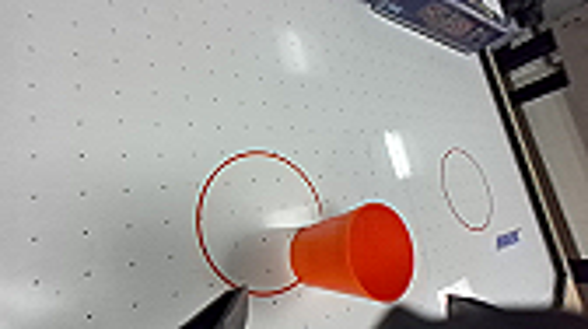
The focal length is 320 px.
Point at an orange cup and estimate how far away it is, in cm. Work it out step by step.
Position in the image: (358, 260)
Opposite edges: (292, 252), (411, 252)
Apparent span = 411 - 292 = 119 px
Actual span ~ 9.9 cm
Distance = focal length * actual span / apparent span = 320 * 9.9 / 119 = 26.6 cm
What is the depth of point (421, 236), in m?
0.40
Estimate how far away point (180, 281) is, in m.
0.24
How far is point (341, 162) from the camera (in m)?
0.36
